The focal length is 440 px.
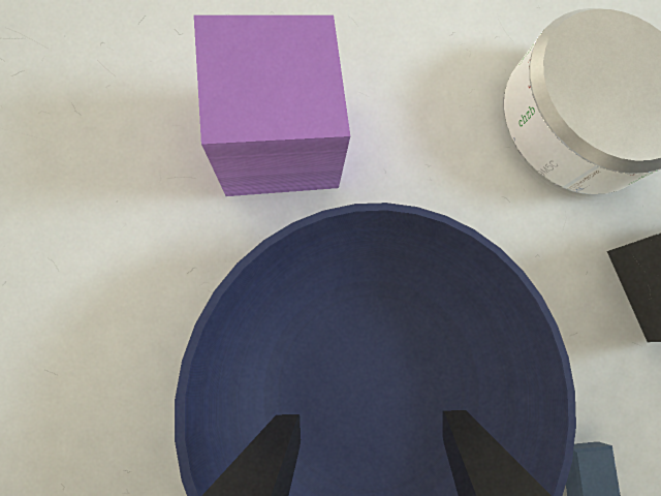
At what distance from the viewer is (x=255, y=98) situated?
0.155 m

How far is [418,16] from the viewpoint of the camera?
8.97 inches

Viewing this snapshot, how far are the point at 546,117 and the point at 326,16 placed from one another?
3.98 inches

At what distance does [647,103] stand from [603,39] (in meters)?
0.036

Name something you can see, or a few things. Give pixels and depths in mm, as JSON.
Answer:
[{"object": "can", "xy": [601, 101], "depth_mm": 182}, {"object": "bowl", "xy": [375, 357], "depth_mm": 181}, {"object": "block", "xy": [272, 101], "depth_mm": 155}]

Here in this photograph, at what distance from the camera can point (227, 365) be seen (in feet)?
0.532

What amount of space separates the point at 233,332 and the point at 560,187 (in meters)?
0.168

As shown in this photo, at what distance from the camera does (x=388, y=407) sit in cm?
17.7

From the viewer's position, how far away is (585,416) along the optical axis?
0.606ft

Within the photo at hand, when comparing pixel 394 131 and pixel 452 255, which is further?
pixel 394 131

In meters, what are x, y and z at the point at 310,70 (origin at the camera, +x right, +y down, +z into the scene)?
(-0.007, -0.064, 0.159)

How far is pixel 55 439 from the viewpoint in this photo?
0.172 metres

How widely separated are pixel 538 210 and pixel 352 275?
0.100 metres

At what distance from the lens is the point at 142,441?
0.173 metres

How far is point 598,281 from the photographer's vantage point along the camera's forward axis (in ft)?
0.656

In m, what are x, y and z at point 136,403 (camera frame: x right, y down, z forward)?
(-0.073, 0.060, 0.176)
